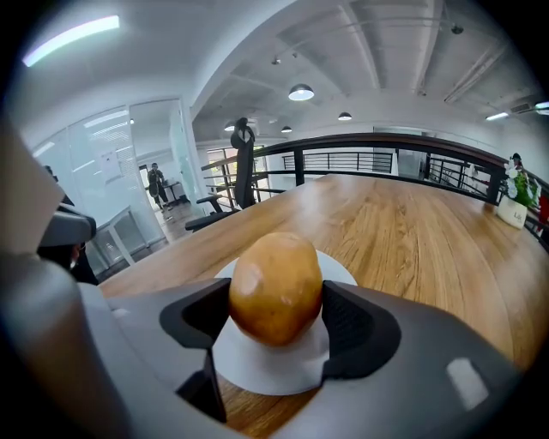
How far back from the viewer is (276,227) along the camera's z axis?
241 mm

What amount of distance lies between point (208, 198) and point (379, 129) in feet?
19.396

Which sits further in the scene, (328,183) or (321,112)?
(321,112)

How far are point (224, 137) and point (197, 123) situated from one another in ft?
3.677

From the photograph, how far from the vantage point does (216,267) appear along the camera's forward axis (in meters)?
0.164

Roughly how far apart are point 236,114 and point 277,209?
5.515 m

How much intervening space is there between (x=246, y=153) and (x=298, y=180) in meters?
0.466

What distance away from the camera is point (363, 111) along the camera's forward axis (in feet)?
11.453

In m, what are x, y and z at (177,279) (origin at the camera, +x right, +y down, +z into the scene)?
(-0.142, 0.091, 0.147)

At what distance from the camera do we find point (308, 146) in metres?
0.808

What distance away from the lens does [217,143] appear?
14.133 feet

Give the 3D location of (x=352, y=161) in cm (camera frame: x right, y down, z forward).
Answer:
(314.8, -225.3, 468.6)

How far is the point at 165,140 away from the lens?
3.294m

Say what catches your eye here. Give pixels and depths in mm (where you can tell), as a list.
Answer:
- food [276,287]: 65 mm
- plate [274,368]

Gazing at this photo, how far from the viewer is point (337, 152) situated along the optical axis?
15.430 ft

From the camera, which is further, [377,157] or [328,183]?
[377,157]

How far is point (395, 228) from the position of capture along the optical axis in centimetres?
18.0

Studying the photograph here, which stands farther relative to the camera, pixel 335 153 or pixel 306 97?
pixel 335 153
